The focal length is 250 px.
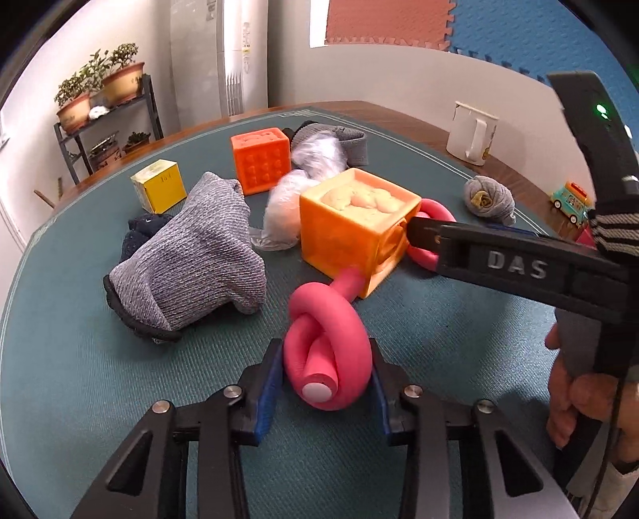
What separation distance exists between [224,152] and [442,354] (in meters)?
0.375

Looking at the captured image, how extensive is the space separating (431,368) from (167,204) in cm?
27.6

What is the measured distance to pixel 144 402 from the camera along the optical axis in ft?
0.330

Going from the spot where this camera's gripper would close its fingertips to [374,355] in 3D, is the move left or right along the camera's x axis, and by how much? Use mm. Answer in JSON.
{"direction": "right", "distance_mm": 22}

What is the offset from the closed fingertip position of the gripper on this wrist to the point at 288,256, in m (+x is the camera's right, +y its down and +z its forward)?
(-0.025, -0.052, 0.043)

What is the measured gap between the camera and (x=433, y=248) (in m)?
0.126

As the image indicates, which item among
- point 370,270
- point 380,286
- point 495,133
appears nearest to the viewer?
point 370,270

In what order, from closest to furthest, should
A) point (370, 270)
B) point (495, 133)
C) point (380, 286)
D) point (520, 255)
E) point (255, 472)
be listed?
point (520, 255)
point (255, 472)
point (370, 270)
point (380, 286)
point (495, 133)

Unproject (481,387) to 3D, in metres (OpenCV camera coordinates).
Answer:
(0.092, 0.062, 0.112)

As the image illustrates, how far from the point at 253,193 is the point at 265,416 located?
21.0 cm

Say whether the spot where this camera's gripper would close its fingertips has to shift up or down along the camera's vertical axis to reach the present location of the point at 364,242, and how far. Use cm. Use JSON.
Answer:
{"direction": "up", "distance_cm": 5.4}

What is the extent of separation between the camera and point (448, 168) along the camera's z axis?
294 mm

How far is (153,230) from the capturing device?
0.132 meters

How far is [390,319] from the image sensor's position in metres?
0.142

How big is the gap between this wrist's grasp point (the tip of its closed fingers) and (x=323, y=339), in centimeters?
2.9

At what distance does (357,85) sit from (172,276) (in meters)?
0.883

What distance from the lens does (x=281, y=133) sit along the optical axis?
20.7 centimetres

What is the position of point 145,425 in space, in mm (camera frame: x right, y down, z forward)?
(-56, 46, 52)

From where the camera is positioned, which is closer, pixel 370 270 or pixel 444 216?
pixel 370 270

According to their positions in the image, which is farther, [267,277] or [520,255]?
[267,277]

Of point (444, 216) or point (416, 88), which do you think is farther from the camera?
point (416, 88)

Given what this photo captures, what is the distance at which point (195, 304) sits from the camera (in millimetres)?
113

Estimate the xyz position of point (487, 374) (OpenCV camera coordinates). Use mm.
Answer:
(99, 57, 117)

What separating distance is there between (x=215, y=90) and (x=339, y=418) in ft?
4.298

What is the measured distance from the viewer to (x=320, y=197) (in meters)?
0.129

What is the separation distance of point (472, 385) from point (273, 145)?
24.2cm

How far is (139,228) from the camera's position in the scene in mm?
130
